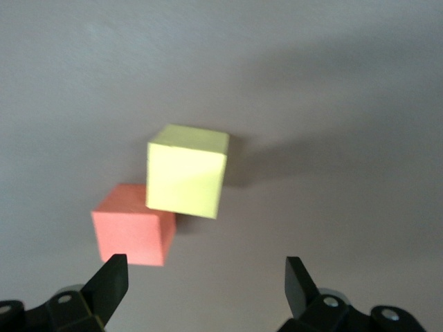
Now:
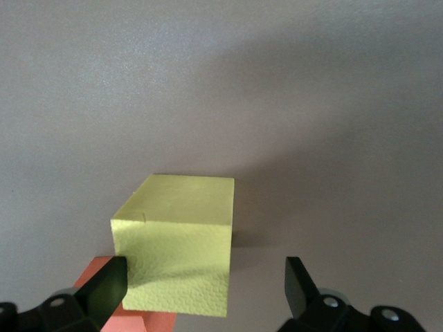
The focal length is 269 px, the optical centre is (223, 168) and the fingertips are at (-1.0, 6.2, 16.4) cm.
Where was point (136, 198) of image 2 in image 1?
[162, 134]
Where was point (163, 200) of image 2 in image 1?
[180, 138]
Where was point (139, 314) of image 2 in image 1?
[156, 213]
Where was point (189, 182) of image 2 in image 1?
[196, 130]
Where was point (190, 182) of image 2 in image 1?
[197, 131]
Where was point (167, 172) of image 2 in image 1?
[181, 123]
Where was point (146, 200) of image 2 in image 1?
[169, 136]
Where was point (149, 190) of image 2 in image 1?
[170, 131]
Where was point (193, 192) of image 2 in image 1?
[200, 136]
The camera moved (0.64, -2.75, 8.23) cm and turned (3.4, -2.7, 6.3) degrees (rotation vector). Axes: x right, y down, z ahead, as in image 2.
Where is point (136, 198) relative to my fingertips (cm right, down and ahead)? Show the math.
Match in image 1: (162, 134)
Lens distortion: small
Without the rotation = (162, 134) rotated by (-3.4, 2.7, -6.3) degrees = (173, 156)
Shift in y = 156 − 198 = -42 px
Pixels from centre = 156 − 168 = -12 px
Depth = (focal length × move down − pixels from centre × move ahead) / shift = (269 × (-2.75) − (-12) × 8.23) / (-42) = (-739.75 − (-98.76)) / (-42) = -640.99 / (-42) = 15.3 cm
Right of the camera = (x − centre x) × depth / focal length = (136 − 223) × 15.3 / 269 = -4.9 cm
Down from the camera = (y − centre y) × depth / focal length = (198 − 168) × 15.3 / 269 = 1.7 cm
From the fingertips = (right, down, depth) − fingertips = (-4.9, 1.7, 15.3) − (-1.0, 6.2, 16.4) = (-3.9, -4.5, -1.1) cm
Would the fingertips close on that exact spot? no
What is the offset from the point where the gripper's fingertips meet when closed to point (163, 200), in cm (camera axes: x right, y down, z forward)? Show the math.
Match in image 1: (180, 138)
Lens distortion: small
Without the rotation = (180, 138) rotated by (-3.4, 2.7, -6.3) degrees = (191, 158)
Shift in y = 158 − 200 = -42 px
Pixels from centre = 158 − 168 = -10 px
Depth = (focal length × move down − pixels from centre × move ahead) / shift = (269 × (-2.75) − (-10) × 8.23) / (-42) = (-739.75 − (-82.3)) / (-42) = -657.45 / (-42) = 15.7 cm
Right of the camera = (x − centre x) × depth / focal length = (163 − 223) × 15.7 / 269 = -3.5 cm
Down from the camera = (y − centre y) × depth / focal length = (200 − 168) × 15.7 / 269 = 1.9 cm
From the fingertips = (right, down, depth) − fingertips = (-3.5, 1.9, 15.7) − (-1.0, 6.2, 16.4) = (-2.5, -4.3, -0.7) cm
Would the fingertips close on that exact spot? no
